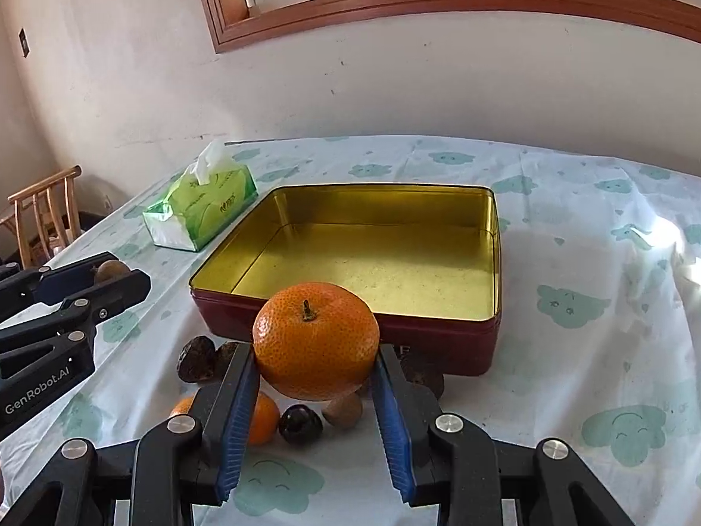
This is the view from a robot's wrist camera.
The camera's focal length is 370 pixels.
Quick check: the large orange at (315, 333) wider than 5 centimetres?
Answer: no
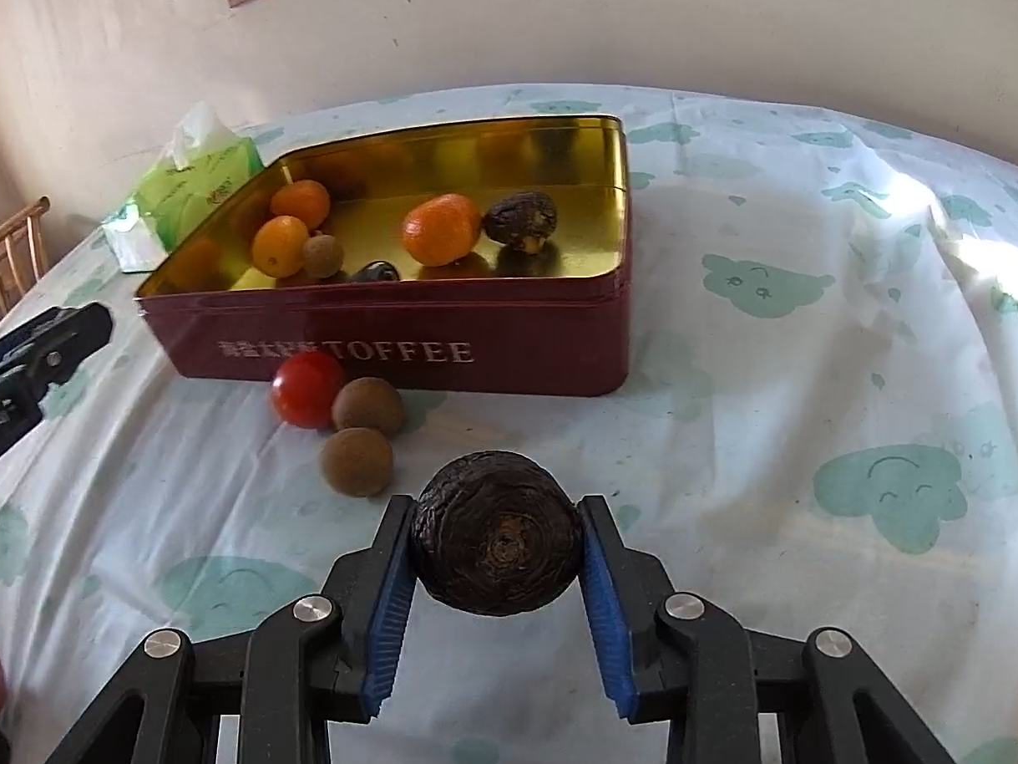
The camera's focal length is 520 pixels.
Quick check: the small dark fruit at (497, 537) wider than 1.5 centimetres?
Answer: yes
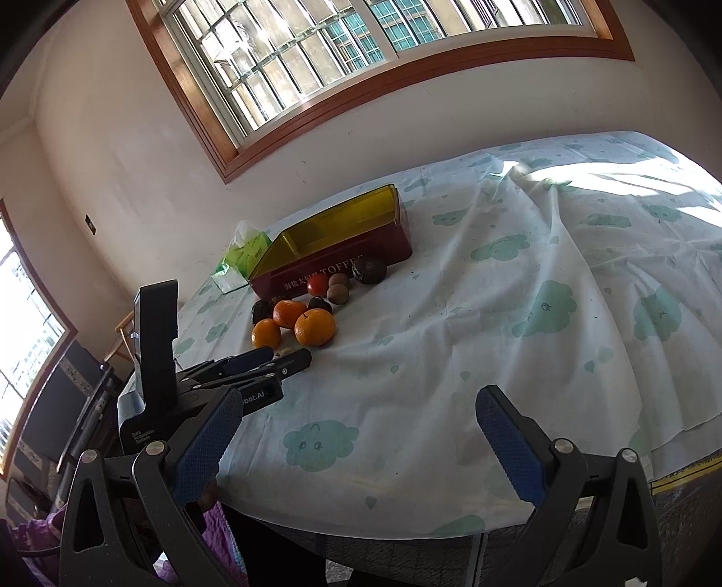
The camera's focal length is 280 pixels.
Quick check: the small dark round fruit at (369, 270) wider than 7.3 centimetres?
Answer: no
